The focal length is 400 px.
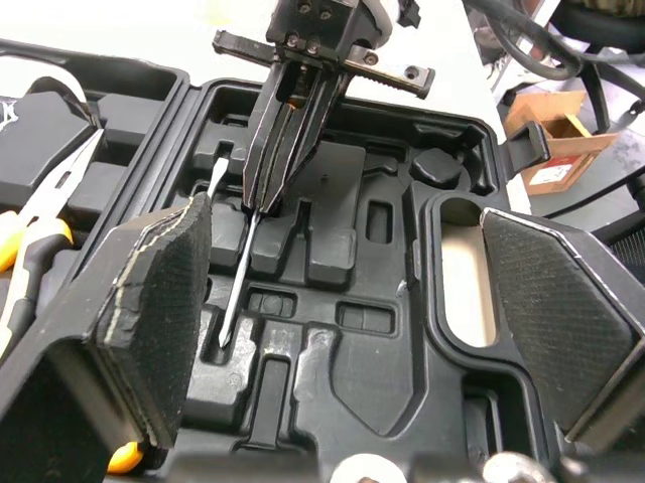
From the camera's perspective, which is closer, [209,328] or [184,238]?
[184,238]

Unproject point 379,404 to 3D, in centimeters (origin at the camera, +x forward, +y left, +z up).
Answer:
(15.9, -2.3, -6.6)

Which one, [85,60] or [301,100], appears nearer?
[301,100]

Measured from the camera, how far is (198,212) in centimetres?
8.6

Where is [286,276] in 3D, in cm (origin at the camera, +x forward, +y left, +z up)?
(19.3, 1.7, -1.7)

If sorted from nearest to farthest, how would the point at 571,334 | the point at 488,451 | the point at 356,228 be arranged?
the point at 571,334 → the point at 488,451 → the point at 356,228

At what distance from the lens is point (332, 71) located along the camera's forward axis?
0.591 ft

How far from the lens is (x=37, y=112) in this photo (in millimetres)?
229

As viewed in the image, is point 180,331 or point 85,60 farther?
point 85,60

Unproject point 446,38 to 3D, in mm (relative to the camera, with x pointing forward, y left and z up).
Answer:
(415, -132, 214)

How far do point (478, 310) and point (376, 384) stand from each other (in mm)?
66

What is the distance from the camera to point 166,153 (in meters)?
0.220

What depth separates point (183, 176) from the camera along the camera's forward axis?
218 millimetres

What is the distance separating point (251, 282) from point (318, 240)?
0.038m

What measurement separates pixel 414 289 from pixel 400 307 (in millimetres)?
11

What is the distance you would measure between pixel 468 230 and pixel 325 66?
119 mm

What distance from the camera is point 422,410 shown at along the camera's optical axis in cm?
15.3

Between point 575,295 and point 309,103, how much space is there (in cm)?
14.9

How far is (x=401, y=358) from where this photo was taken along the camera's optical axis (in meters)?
0.174

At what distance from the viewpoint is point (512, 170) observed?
22.3 centimetres

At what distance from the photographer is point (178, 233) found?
7.3cm

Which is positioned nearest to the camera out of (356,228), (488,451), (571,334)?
(571,334)

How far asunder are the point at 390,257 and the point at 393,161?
0.069 metres
